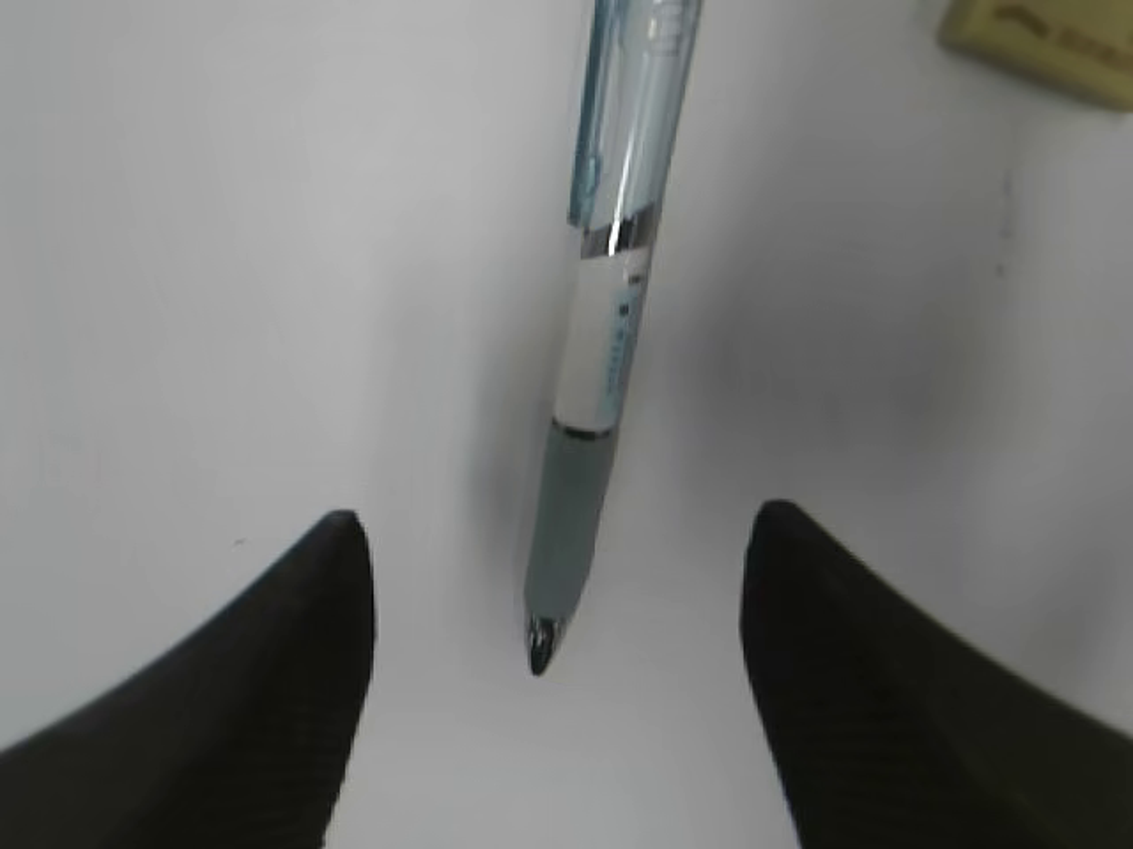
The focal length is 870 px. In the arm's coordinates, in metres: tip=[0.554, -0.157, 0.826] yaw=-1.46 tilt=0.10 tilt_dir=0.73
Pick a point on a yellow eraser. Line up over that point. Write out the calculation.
Yellow eraser: at (1071, 45)
Spot straight below the gripper: (569, 460)
Error right in the picture ~ 0.076 m
Error up in the picture ~ 0.070 m
Picture right, in the arm's axes = (cos(yaw), sin(yaw)) = (cos(-1.46), sin(-1.46)) = (0.111, -0.994)
Picture up, in the arm's axes = (-sin(yaw), cos(yaw)) = (0.994, 0.111)
Move = error right * picture right + error up * picture up = 0.076 * (0.111, -0.994) + 0.070 * (0.994, 0.111) = (0.078, -0.068) m
New position = tip + move = (0.554, -0.157) + (0.078, -0.068) = (0.632, -0.225) m
Length of the move = sqrt(0.078**2 + (-0.068)**2) = 0.103 m
Lined up to begin with (within 0.02 m)? 0.103 >= 0.02, so no
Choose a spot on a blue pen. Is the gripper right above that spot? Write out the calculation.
Blue pen: at (643, 39)
Spot straight below the gripper: (569, 460)
Error right in the picture ~ 0.011 m
Error up in the picture ~ 0.071 m
Picture right, in the arm's axes = (cos(yaw), sin(yaw)) = (cos(-1.46), sin(-1.46)) = (0.111, -0.994)
Picture up, in the arm's axes = (-sin(yaw), cos(yaw)) = (0.994, 0.111)
Move = error right * picture right + error up * picture up = 0.011 * (0.111, -0.994) + 0.071 * (0.994, 0.111) = (0.072, -0.003) m
New position = tip + move = (0.554, -0.157) + (0.072, -0.003) = (0.626, -0.160) m
Length of the move = sqrt(0.072**2 + (-0.003)**2) = 0.072 m
Lined up (within 0.02 m)? 0.072 >= 0.02, so no
